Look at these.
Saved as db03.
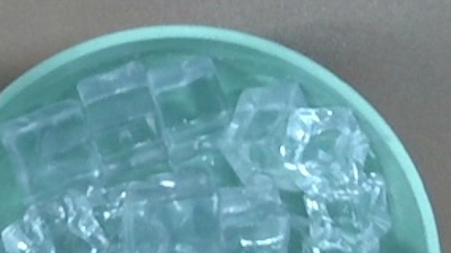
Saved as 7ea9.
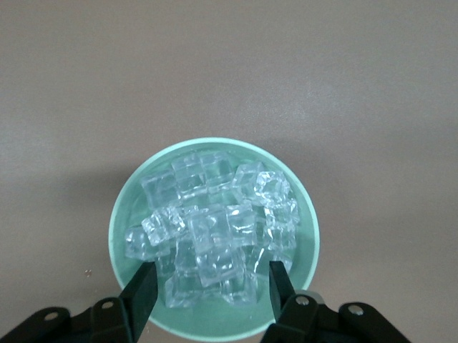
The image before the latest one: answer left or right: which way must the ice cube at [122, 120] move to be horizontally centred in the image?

right

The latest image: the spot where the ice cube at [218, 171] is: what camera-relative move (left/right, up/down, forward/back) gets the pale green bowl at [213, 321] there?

right: 0.4 cm, then up: 10.6 cm, then back: 0.5 cm

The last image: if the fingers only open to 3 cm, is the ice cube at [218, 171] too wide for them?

no

